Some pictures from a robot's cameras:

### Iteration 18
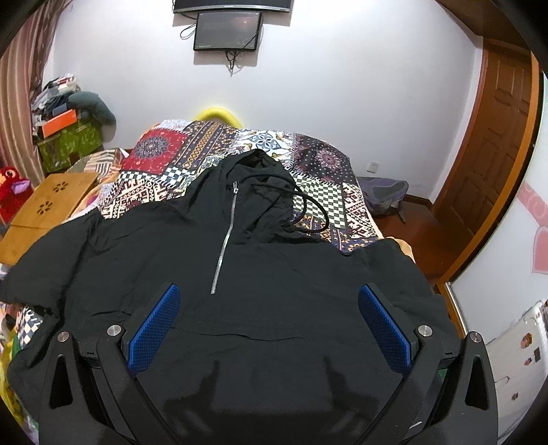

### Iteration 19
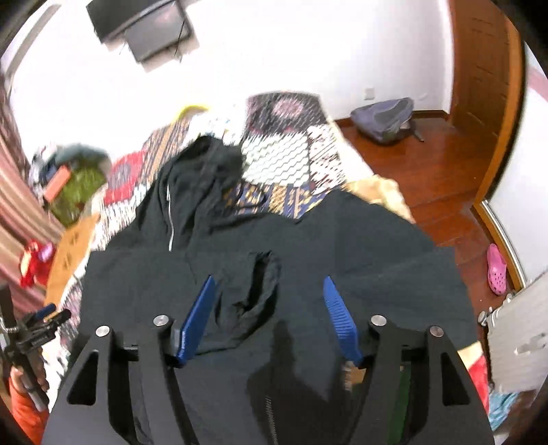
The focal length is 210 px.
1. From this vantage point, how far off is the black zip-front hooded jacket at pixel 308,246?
26.8 cm
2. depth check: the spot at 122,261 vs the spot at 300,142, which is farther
the spot at 300,142
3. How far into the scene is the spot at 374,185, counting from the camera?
30.8 cm
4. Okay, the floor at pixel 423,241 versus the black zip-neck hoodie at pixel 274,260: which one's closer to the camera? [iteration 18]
the black zip-neck hoodie
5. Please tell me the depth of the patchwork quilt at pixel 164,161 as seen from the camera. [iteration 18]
52.2 cm
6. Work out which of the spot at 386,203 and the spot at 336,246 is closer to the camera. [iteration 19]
the spot at 336,246
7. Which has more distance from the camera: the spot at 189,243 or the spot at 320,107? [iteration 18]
the spot at 320,107
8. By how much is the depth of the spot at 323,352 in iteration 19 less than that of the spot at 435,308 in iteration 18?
9.3 cm
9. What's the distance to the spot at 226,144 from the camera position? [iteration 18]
63.0 cm
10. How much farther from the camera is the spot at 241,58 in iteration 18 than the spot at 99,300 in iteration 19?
68.8 cm
